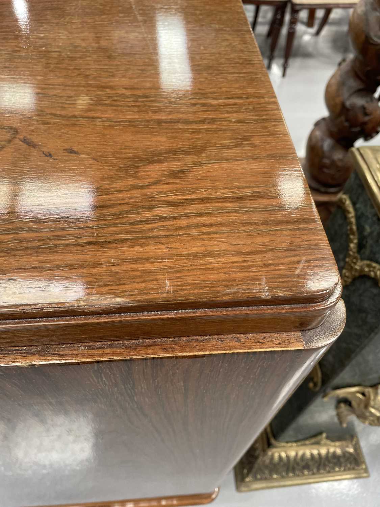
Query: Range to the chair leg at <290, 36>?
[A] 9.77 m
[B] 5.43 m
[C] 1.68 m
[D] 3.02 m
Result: D
